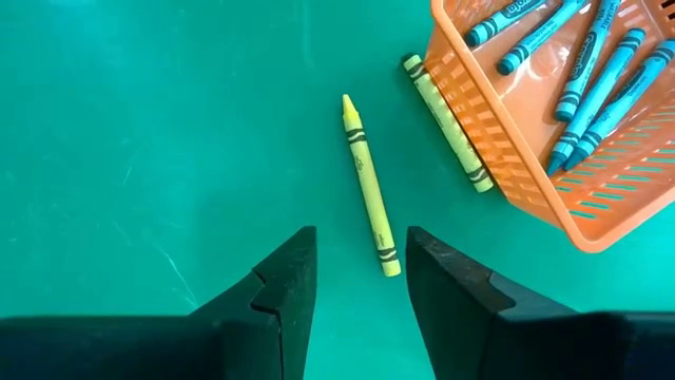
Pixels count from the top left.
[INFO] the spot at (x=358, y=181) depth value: 6.9 inches
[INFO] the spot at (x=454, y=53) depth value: 5.2 inches
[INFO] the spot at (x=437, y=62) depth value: 6.1 inches
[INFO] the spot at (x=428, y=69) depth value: 6.6 inches
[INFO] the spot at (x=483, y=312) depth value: 2.5 inches
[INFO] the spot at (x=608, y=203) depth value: 5.5 inches
